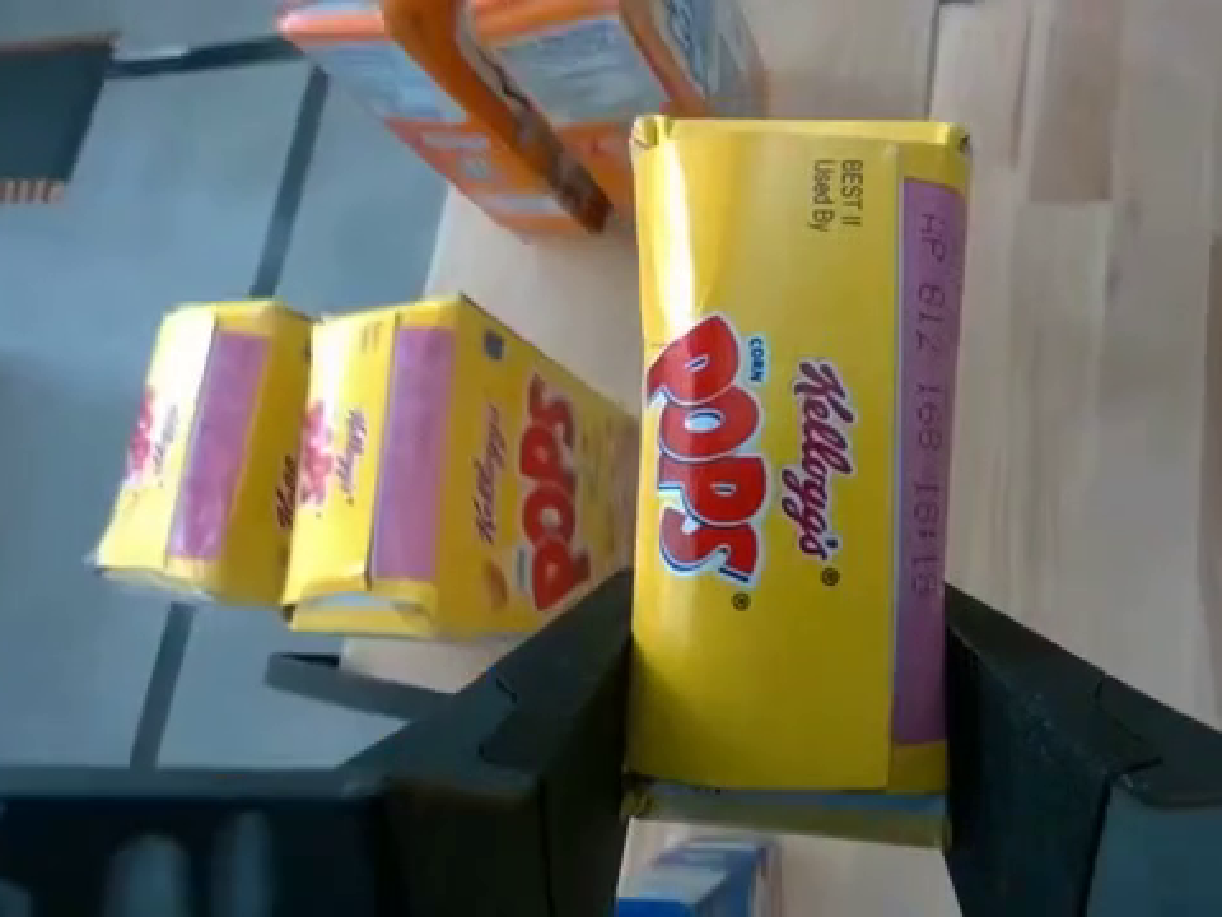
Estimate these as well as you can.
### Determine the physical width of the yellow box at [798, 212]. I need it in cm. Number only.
3.0

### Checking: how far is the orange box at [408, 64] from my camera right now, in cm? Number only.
22.5

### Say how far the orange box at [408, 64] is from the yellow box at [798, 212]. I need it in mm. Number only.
190

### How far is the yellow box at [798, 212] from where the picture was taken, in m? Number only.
0.082

